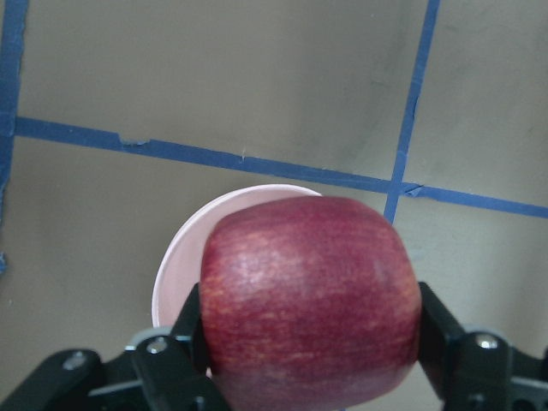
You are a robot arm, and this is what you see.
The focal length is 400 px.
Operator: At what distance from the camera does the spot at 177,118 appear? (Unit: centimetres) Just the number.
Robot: 23.1
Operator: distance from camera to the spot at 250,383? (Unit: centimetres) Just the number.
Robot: 12.3
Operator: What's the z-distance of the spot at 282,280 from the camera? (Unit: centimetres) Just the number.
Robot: 12.4
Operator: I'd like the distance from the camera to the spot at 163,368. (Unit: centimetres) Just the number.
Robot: 9.6
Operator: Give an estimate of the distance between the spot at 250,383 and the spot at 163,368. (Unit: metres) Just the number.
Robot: 0.037
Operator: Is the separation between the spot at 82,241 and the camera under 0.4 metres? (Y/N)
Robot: Y
